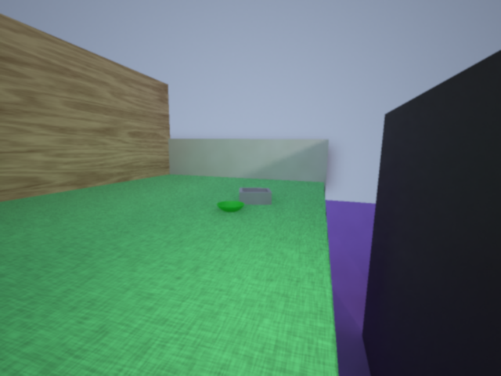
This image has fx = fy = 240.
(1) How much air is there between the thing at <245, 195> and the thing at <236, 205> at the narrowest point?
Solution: 0.038 m
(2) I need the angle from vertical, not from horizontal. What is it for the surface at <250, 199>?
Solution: 0°
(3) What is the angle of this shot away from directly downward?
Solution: 81°
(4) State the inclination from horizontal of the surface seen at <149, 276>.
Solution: 0°
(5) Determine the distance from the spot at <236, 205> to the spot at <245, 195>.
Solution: 0.060 m
